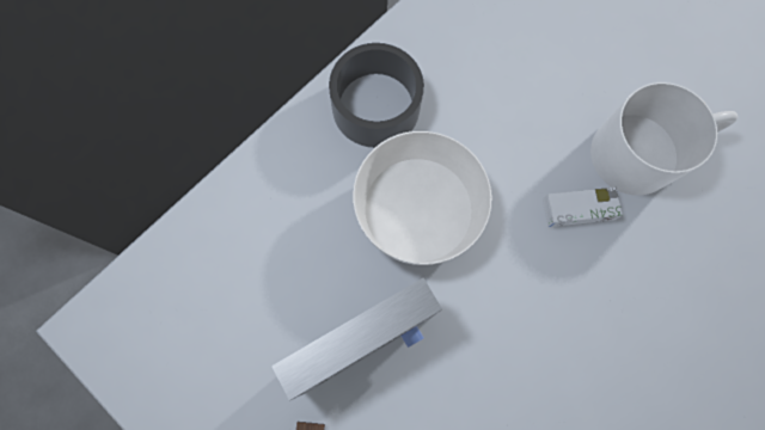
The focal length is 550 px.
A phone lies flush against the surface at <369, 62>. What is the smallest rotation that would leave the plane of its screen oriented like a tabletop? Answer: 90 degrees
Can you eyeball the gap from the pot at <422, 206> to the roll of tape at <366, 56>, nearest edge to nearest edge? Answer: 1.3 cm
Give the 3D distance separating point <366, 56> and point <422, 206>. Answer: 15.9 cm
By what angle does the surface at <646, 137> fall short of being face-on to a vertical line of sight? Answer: 0 degrees
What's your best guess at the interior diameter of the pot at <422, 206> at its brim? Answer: 12.2 cm
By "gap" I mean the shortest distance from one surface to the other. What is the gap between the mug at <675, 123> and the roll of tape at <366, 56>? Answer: 17.9 cm
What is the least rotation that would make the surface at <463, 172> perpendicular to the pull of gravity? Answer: 74 degrees
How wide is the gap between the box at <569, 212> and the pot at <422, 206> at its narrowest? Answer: 6.8 cm
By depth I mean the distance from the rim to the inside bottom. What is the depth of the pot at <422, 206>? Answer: 4.6 cm
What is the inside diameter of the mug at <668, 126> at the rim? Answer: 8.5 cm
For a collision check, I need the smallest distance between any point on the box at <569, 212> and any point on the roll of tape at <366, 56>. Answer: 14.8 cm
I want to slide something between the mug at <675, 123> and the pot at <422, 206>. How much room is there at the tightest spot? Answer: 12.4 cm
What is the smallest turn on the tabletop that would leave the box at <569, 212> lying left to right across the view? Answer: 6 degrees
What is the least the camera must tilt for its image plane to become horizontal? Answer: 15 degrees
